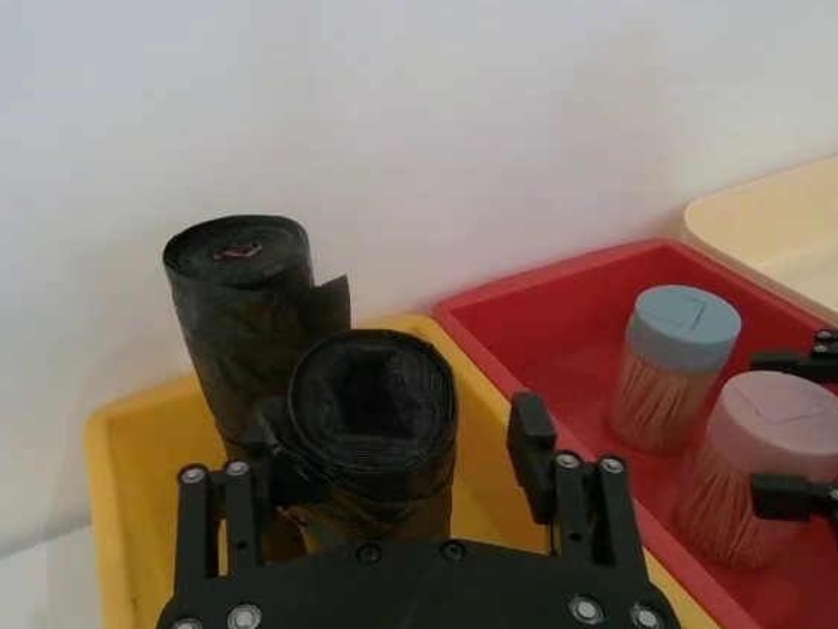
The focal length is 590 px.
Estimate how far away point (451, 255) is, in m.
0.335
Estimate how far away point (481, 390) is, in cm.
28.1
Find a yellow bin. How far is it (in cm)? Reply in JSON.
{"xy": [139, 439], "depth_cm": 28.5}
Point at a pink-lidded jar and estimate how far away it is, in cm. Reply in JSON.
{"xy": [775, 421], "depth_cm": 23.9}
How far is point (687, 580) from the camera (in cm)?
20.3
